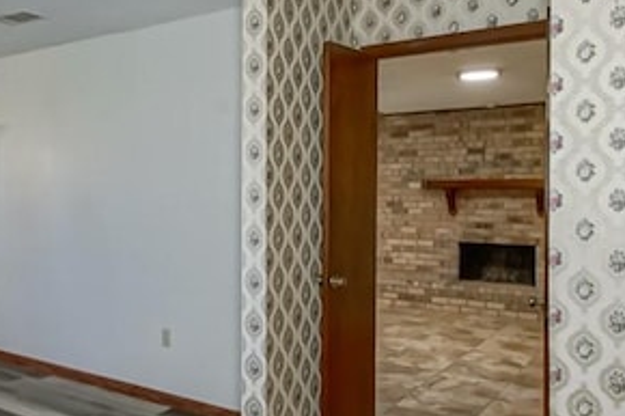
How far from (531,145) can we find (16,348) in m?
5.85

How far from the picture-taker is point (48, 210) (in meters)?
4.50

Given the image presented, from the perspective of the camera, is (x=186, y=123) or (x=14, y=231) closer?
(x=186, y=123)

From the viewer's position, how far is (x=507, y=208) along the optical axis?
25.1ft

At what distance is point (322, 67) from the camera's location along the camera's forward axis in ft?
9.63

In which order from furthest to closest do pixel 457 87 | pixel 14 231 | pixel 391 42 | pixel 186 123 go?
pixel 457 87 > pixel 14 231 > pixel 186 123 > pixel 391 42

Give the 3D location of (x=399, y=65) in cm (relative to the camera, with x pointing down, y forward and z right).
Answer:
(-117, 510, 68)

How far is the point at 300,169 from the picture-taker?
2.80m

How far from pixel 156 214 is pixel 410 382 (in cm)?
231

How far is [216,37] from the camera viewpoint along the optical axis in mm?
3763

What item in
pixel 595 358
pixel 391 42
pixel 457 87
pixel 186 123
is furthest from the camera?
pixel 457 87

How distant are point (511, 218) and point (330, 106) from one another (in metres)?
5.20

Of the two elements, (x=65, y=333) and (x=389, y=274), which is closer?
(x=65, y=333)

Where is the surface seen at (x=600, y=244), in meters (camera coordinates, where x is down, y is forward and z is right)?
(0.10, 2.02, 0.85)

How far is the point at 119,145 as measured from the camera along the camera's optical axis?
4.14 meters

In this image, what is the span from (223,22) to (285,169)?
152cm

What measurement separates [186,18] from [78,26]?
30.3 inches

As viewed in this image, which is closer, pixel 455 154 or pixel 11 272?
pixel 11 272

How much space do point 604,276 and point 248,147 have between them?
134 cm

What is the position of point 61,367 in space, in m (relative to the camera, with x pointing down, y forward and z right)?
(1.18, 4.45, -1.88)

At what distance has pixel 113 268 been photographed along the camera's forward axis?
420 centimetres

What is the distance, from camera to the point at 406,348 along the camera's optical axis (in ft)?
19.5

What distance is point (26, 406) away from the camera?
381 cm
